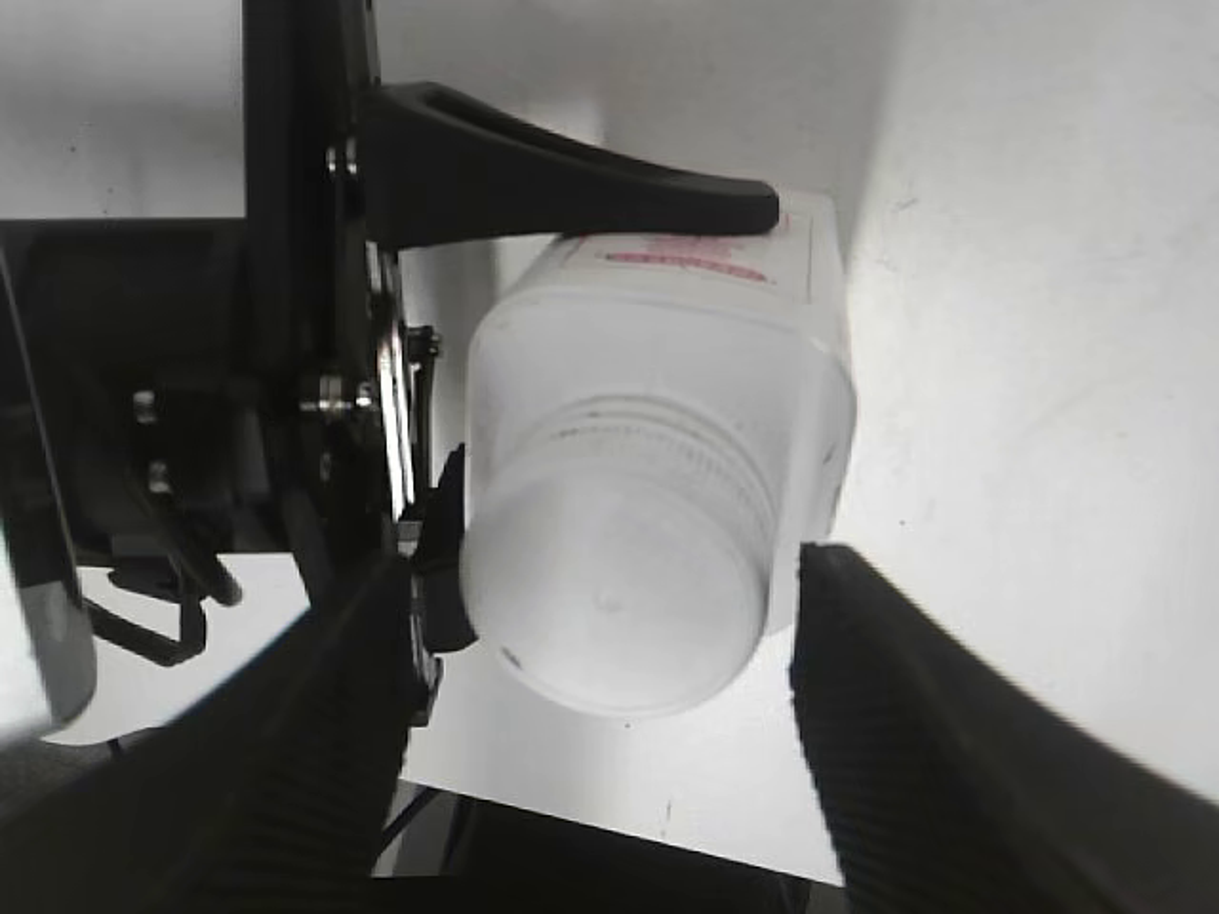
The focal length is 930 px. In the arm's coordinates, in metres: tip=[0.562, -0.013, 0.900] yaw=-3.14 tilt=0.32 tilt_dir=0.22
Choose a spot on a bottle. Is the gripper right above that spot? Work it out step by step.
Bottle: pixel (661, 395)
Going straight down, the gripper lands at: (604, 618)
Error right in the picture: about 0.001 m
Error up in the picture: about 0.021 m
Picture right, in the arm's axes = (cos(yaw), sin(yaw)) = (cos(-3.14), sin(-3.14)) = (-1.000, -0.002)
Picture up, in the arm's axes = (-sin(yaw), cos(yaw)) = (0.002, -1.000)
Move = error right * picture right + error up * picture up = 0.001 * (-1.000, -0.002) + 0.021 * (0.002, -1.000) = (-0.001, -0.021) m
Target = tip + move = (0.562, -0.013) + (-0.001, -0.021) = (0.561, -0.034) m
Length of the move = sqrt((-0.001)^2 + (-0.021)^2) = 0.021 m
Lined up (within 0.02 m)? 0.021 >= 0.02, so no
